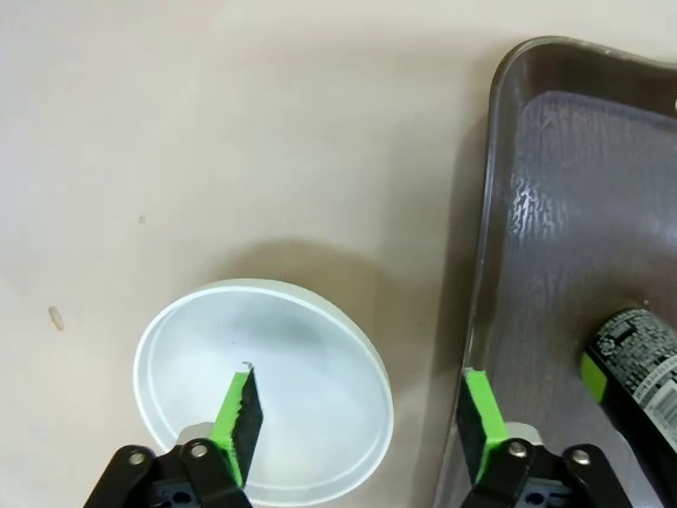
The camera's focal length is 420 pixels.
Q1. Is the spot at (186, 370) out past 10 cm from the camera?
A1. yes

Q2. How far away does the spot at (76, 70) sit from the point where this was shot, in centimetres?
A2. 17.9 cm

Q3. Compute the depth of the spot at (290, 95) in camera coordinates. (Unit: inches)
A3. 6.9 in

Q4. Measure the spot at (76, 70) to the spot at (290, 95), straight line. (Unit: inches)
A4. 4.7 in

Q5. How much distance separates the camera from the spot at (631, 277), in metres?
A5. 0.177 m

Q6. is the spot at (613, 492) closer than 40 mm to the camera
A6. no

